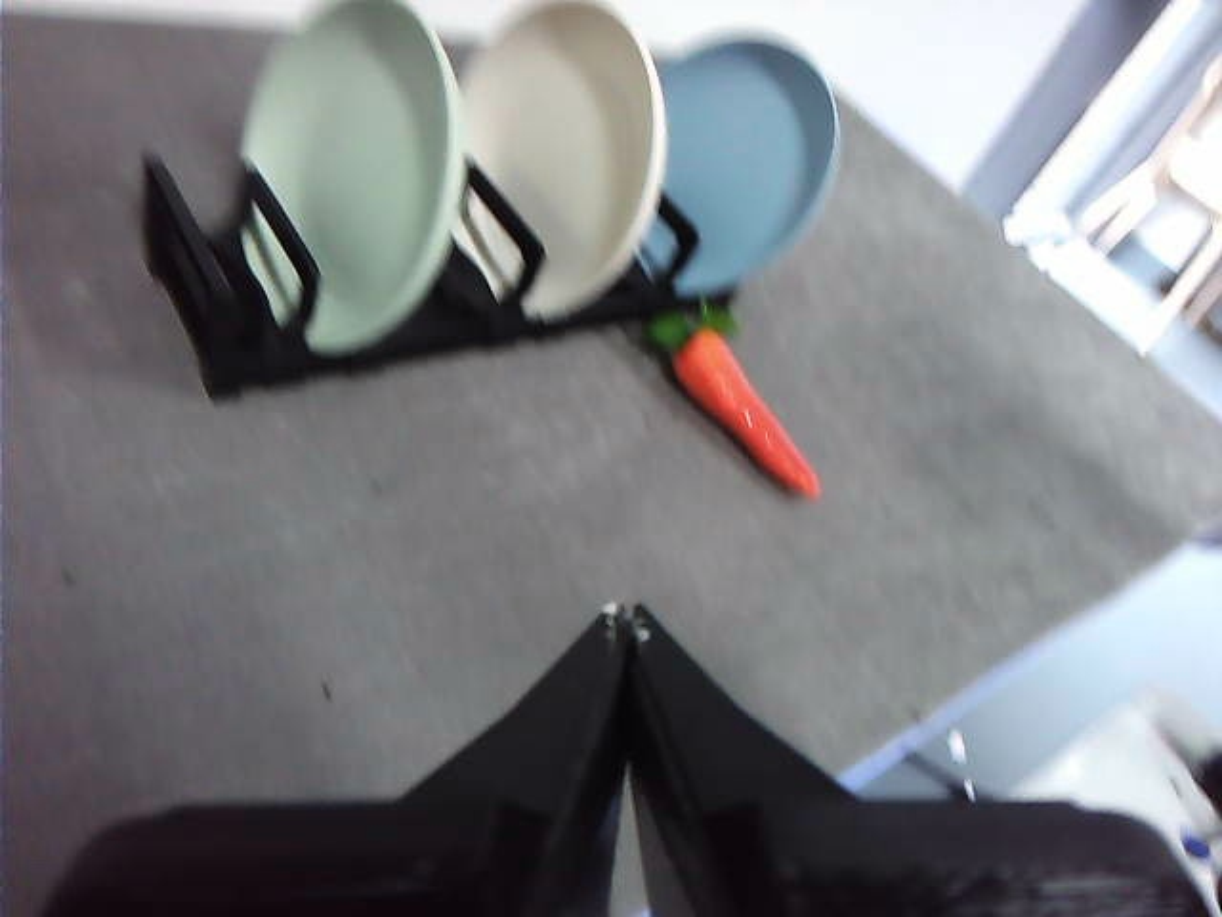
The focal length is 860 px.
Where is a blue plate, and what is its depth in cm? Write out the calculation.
Position in the image: (753, 123)
Edges: (747, 40), (755, 269)
Span in pixels = √((755 - 747)² + (269 - 40)²) = 229 px
Actual span ≈ 17.9 cm
Depth = focal length · actual span / span in pixels = 860 · 17.9 / 229 = 67.2 cm
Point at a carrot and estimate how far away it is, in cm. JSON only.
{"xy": [711, 373], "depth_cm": 59.1}
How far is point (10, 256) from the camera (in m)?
0.494
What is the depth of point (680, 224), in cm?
62.9
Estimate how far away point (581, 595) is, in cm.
47.3
